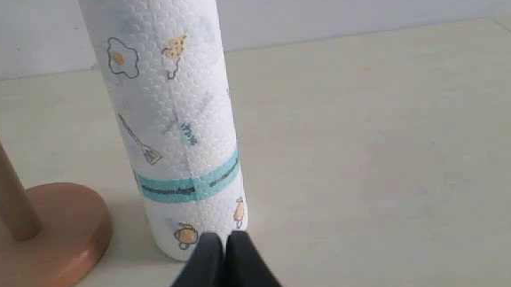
hmm, the paper towel roll @ [149, 7]... left of my hand or right? Reply in plain English. To grasp the paper towel roll @ [149, 7], the jaws have to slide left.
How far away along the pointing direction is the paper towel roll @ [149, 7] from the gripper fingertips (inches)? Reply in plain English. The approach depth from the fingertips to the paper towel roll @ [149, 7] is about 5.8 inches.
From the camera's perspective on the wrist, up or down to point at the paper towel roll @ [149, 7]? Reply in plain English. In this camera frame, the fingers aim at the paper towel roll @ [149, 7] once they move up.
